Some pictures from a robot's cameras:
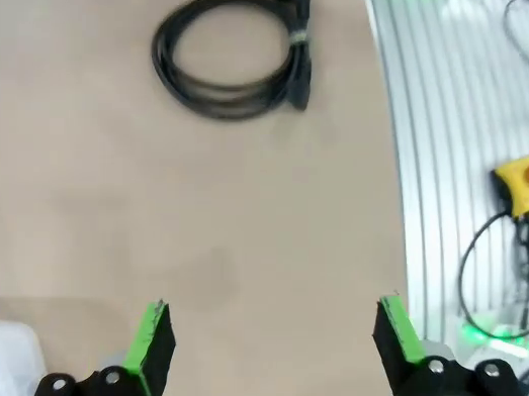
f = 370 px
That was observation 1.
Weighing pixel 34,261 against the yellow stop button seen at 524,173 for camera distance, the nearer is pixel 34,261.
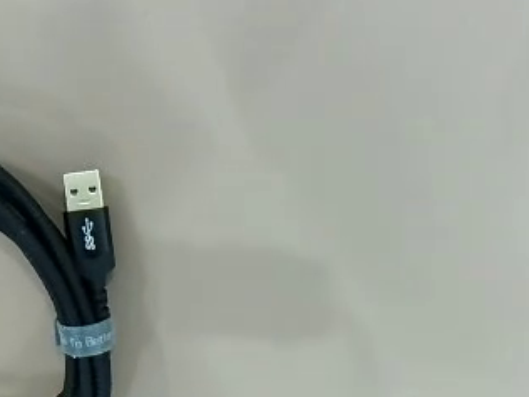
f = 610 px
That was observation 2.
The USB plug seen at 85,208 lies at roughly nineteen centimetres from the camera.
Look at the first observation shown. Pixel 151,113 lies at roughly thirty-four centimetres from the camera.
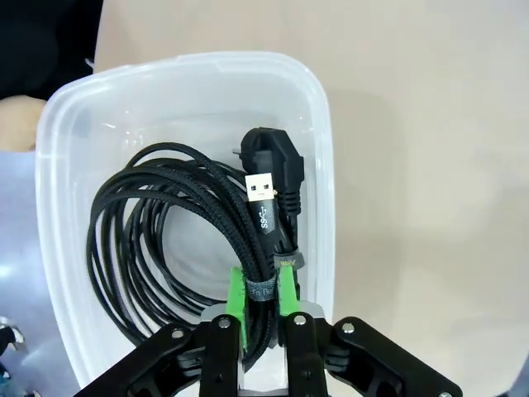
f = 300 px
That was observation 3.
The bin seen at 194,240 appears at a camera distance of twenty-nine centimetres.
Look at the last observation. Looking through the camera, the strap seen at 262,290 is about thirteen centimetres away.
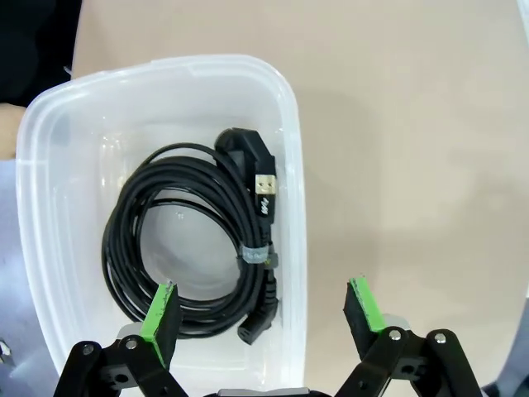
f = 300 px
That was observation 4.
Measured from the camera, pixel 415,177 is twenty-eight centimetres away.
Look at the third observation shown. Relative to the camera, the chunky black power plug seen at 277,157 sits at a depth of sixteen centimetres.
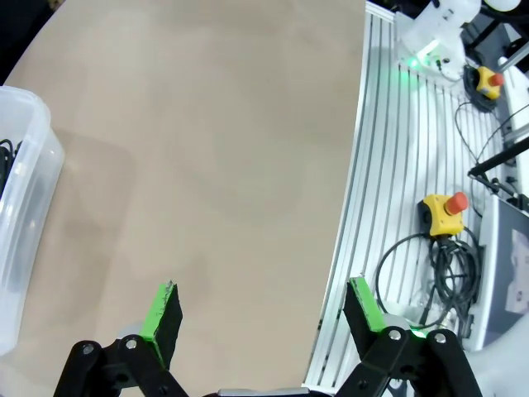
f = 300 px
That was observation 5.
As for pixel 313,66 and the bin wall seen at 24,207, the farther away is pixel 313,66.
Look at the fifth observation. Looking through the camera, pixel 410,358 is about nine centimetres away.
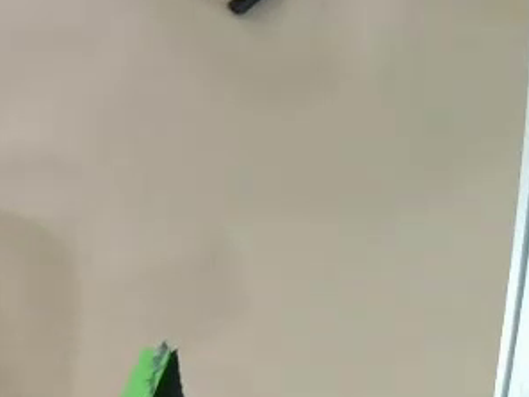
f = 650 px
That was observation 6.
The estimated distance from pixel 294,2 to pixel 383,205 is fourteen centimetres.
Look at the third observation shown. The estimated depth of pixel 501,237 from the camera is twenty-seven centimetres.
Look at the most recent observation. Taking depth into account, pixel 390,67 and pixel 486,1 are eight centimetres apart.
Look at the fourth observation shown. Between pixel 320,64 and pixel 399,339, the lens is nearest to pixel 399,339.
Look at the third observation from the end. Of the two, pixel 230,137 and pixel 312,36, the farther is pixel 312,36.
